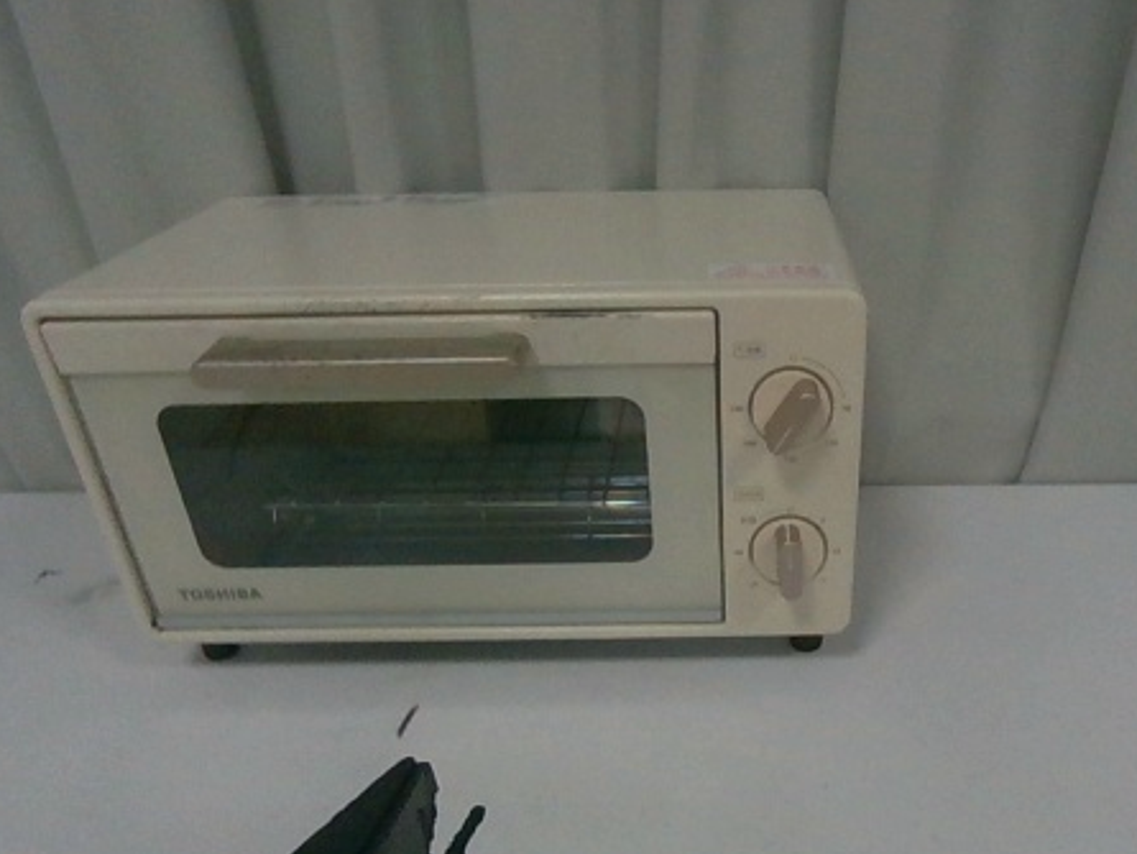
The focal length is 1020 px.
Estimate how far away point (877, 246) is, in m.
0.568
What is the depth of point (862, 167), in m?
0.541
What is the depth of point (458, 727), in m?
0.492
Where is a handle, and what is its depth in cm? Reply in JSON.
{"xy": [238, 359], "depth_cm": 41.1}
